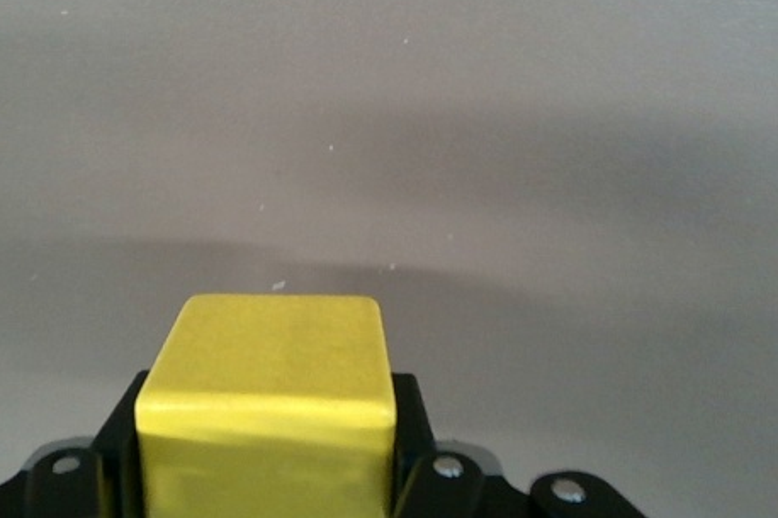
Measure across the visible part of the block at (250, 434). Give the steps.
Actual size ≈ 4.8 cm
Endpoints: (138, 434), (394, 434)
Apparent size = 394 − 138 = 256 px
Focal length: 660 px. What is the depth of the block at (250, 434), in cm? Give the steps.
Depth = focal length × actual size ÷ apparent size = 660 × 4.8 ÷ 256 = 12.4 cm
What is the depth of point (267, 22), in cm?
20.4
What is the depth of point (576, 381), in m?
0.234
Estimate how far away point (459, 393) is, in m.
0.237
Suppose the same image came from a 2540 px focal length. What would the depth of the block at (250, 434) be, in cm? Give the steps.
Depth = focal length × actual size ÷ apparent size = 2540 × 4.8 ÷ 256 = 47.6 cm
